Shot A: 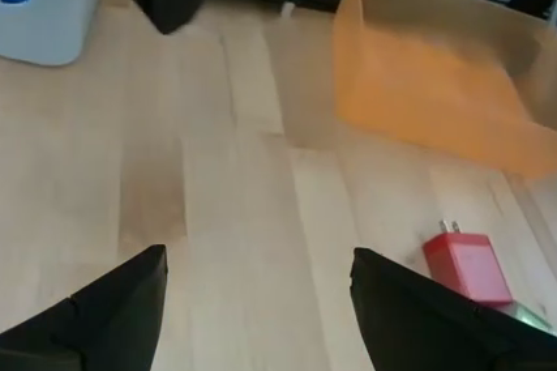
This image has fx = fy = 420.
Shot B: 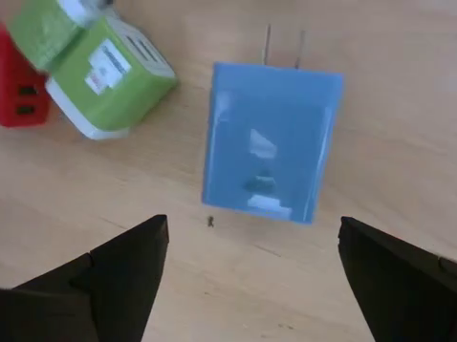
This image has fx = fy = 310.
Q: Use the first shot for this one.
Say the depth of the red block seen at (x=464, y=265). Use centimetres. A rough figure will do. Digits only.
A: 32
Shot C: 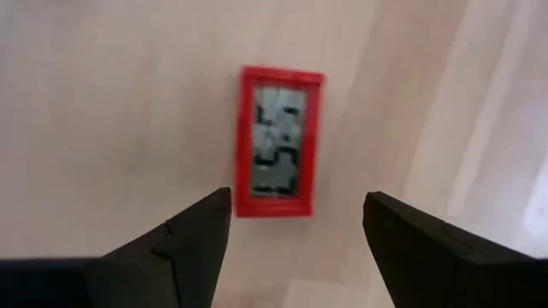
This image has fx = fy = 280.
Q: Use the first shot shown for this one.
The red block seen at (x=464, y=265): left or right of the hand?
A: right
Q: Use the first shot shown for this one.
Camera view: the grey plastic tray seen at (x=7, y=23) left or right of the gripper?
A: left
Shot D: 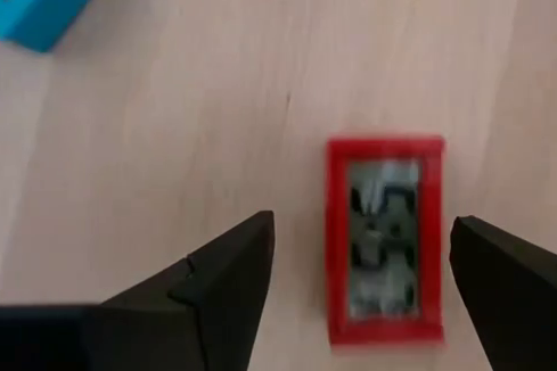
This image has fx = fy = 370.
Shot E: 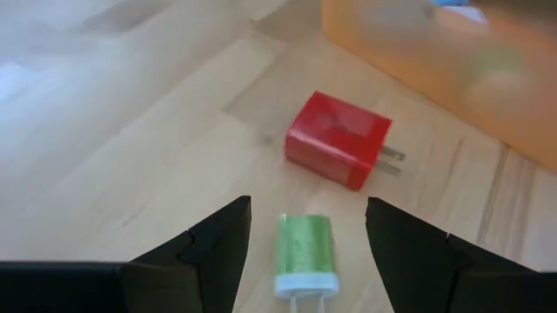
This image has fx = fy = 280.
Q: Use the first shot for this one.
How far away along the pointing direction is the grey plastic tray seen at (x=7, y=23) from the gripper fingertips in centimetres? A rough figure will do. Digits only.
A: 24
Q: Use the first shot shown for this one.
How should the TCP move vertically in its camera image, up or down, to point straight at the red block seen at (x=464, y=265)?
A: down
